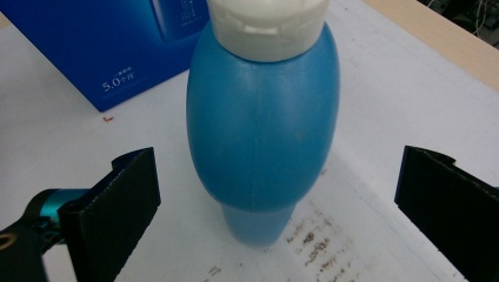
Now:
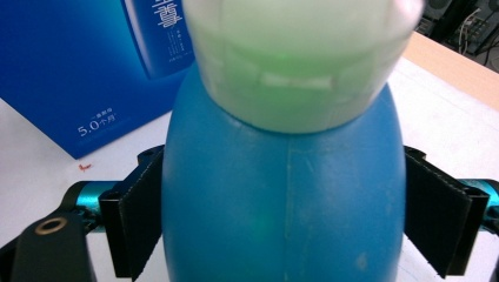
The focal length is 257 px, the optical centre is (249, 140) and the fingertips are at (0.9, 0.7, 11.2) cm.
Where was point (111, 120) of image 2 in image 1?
[130, 78]
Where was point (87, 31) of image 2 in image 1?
out of view
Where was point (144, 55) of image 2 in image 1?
[160, 21]
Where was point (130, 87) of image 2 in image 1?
[147, 49]
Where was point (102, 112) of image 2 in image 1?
[123, 70]
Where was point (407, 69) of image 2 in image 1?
[404, 41]
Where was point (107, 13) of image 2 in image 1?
out of view
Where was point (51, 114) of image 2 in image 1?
[81, 70]
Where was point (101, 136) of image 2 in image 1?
[122, 92]
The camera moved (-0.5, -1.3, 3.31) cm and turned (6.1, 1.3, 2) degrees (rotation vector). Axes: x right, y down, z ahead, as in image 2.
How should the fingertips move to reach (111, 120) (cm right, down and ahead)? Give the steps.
Match in image 1: (130, 78)
Lens distortion: small
Corrected for the turn = (130, 78) rotated by (-6.1, -1.3, -2) degrees = (124, 110)
Parallax in x = 124 - 111 = 13 px
Pixels from centre = 124 - 249 = -125 px
Depth = (focal length * move right - pixels from centre * move ahead) / parallax = (257 * (-0.5) - (-125) * 3.31) / 13 = (-128.5 - (-413.75)) / 13 = 285.25 / 13 = 21.9 cm
Right of the camera = (x - centre x) * depth / focal length = (111 - 249) * 21.9 / 257 = -11.8 cm
Down from the camera = (y - centre y) * depth / focal length = (120 - 140) * 21.9 / 257 = -1.7 cm
Offset = (right, down, depth) - fingertips = (-11.8, -1.7, 21.9) - (0.9, 0.7, 11.2) = (-12.7, -2.4, 10.7) cm
If I closed now, would that point be between the fingertips? no
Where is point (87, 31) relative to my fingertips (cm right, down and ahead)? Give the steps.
Match in image 1: out of view, so can't triangulate
Depth by eye ~ 16.7 cm
Right of the camera = (x - centre x) * depth / focal length = (87 - 249) * 16.7 / 257 = -10.5 cm
Down from the camera = (y - centre y) * depth / focal length = (31 - 140) * 16.7 / 257 = -7.1 cm
Offset = (right, down, depth) - fingertips = (-10.5, -7.1, 16.7) - (0.9, 0.7, 11.2) = (-11.4, -7.8, 5.5) cm
If I closed now, would that point be between the fingertips? no
